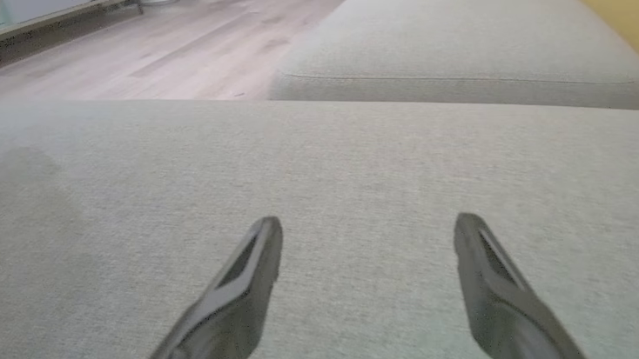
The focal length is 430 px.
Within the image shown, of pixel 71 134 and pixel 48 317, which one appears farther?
pixel 71 134

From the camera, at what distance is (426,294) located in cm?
18.5

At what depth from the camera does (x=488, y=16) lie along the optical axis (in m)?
0.697

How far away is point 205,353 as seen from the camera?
71mm

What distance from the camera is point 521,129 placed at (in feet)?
1.036

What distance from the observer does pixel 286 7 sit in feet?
9.606

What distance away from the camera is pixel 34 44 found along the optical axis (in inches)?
102.04

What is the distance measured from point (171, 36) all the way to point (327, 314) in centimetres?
253.8

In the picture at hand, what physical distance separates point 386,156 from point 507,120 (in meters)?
0.123

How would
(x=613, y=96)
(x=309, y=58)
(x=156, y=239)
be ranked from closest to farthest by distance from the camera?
(x=156, y=239)
(x=613, y=96)
(x=309, y=58)

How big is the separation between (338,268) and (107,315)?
0.350 feet

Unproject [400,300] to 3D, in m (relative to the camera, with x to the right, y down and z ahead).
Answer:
(0.036, 0.054, 0.185)

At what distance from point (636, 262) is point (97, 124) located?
425 millimetres

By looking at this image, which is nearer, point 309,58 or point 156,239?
point 156,239

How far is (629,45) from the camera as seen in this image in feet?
2.008

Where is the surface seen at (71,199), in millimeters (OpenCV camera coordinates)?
(-158, 13, 288)

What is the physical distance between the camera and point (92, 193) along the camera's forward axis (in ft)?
0.953

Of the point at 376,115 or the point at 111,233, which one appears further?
the point at 376,115

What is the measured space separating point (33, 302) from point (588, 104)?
1.960 ft

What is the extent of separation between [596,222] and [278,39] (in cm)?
214.6

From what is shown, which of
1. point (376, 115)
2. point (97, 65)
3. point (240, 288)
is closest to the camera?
point (240, 288)

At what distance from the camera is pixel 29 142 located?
15.21 inches

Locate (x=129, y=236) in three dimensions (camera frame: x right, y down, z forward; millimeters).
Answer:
(-105, 32, 247)
